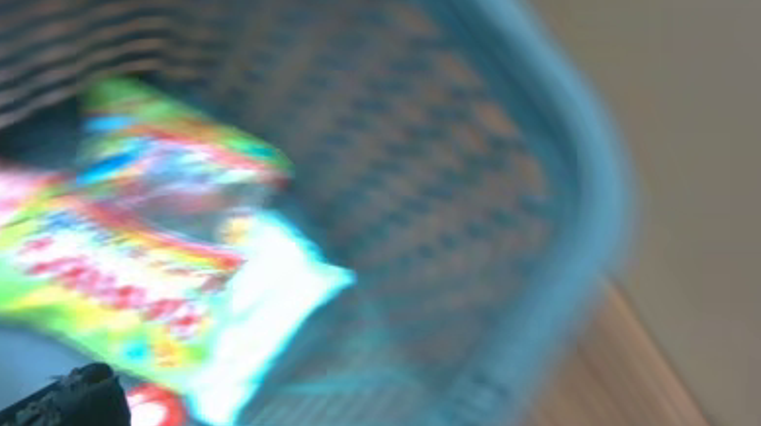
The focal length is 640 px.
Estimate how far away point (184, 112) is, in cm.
44.2
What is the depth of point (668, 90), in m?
0.568
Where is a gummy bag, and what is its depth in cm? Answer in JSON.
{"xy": [175, 165], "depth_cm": 42.0}
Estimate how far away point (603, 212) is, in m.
0.301
